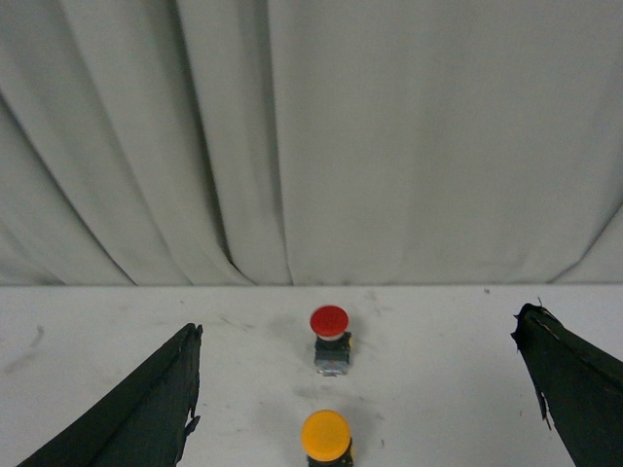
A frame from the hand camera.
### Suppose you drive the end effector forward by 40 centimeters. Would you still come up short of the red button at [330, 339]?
no

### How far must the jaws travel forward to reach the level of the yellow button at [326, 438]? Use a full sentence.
In the pointing direction, the distance still to close between the jaws and the yellow button at [326, 438] is 0.094 meters.

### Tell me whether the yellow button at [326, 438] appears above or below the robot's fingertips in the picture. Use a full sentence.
The yellow button at [326, 438] appears below the robot's fingertips in the picture.

